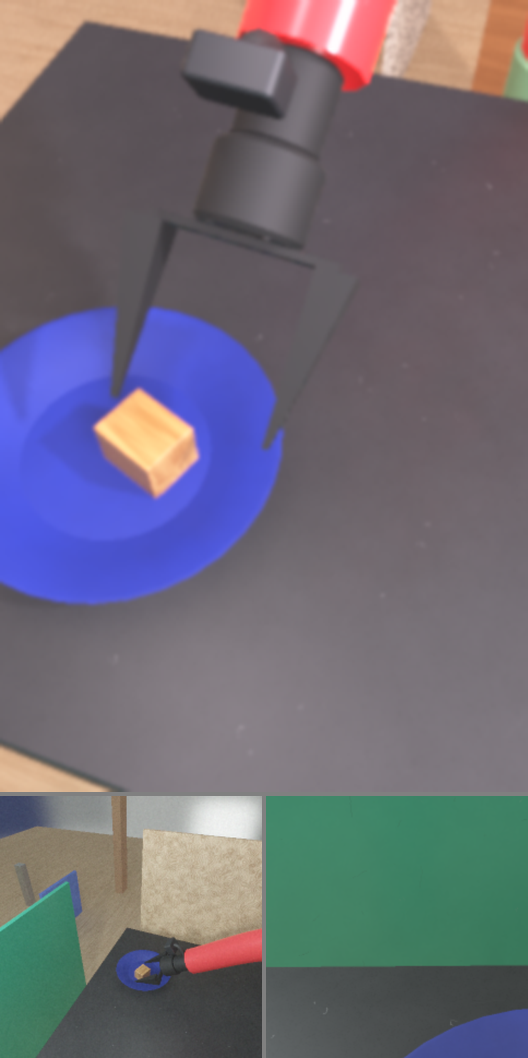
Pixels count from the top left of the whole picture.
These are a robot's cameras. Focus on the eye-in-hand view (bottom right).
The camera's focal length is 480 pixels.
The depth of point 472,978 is 33.9 centimeters.
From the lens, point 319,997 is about 33.5 centimeters away.
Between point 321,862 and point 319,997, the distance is 37.7 centimeters.
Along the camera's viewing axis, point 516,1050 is 26.0 centimeters out.
